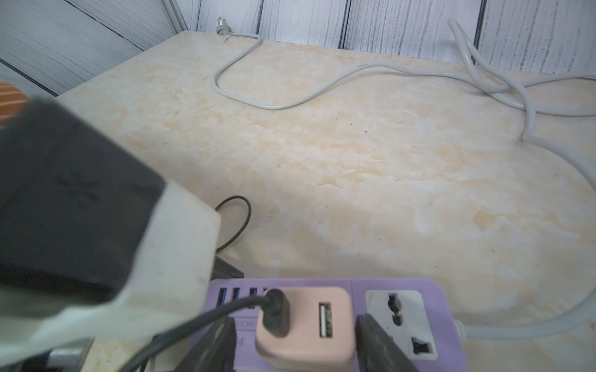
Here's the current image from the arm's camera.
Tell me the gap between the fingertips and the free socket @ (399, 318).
The gap is 56 millimeters.
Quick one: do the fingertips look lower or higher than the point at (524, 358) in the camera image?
In the camera image, the fingertips appear higher than the point at (524, 358).
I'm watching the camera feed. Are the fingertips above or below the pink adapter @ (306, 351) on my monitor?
In the picture, the fingertips are above the pink adapter @ (306, 351).
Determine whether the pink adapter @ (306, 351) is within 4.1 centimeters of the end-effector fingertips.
Yep.
